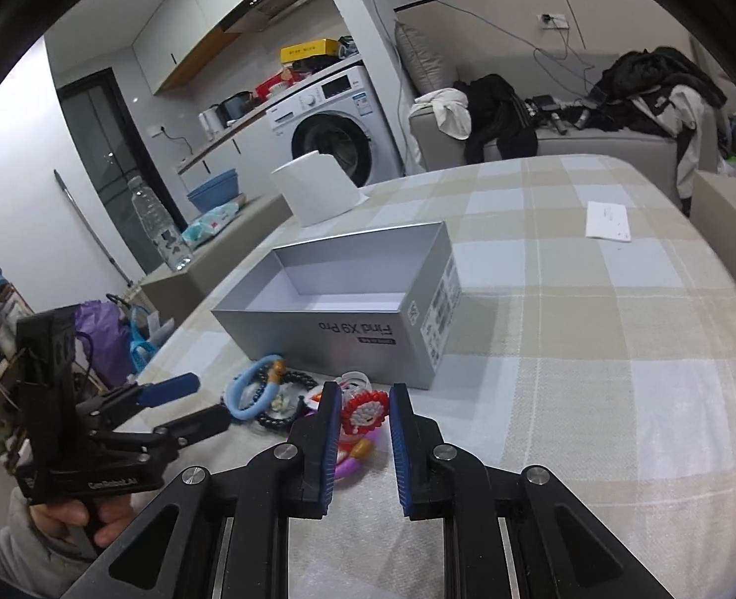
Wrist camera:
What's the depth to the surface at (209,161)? ~182.9 cm
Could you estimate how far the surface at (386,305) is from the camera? ~26.2 cm
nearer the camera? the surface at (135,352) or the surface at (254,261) the surface at (135,352)
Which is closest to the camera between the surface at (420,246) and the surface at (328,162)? the surface at (420,246)
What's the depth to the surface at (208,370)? ~28.6 cm
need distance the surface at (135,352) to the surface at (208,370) ~19.9 cm
